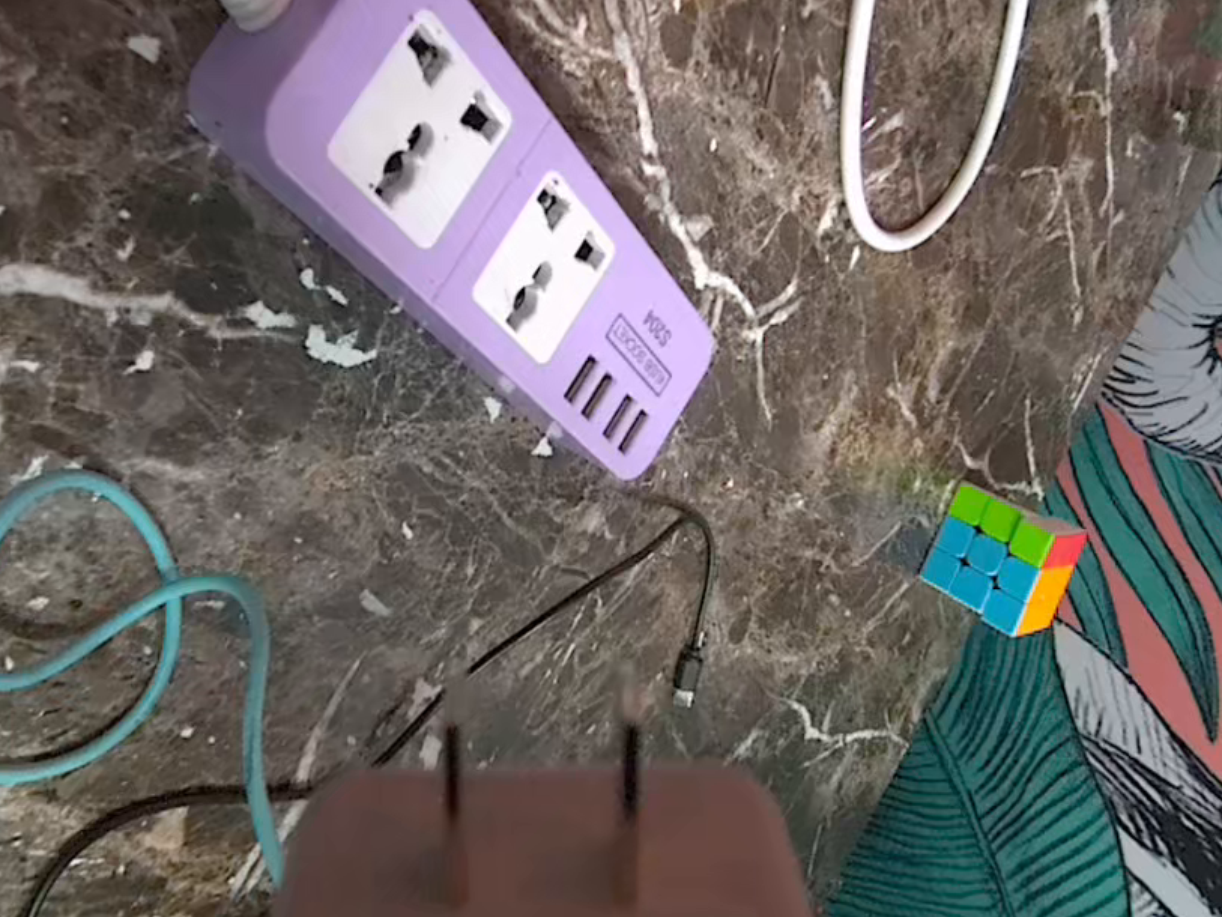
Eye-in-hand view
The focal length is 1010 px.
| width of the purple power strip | 52 mm |
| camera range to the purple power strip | 195 mm |
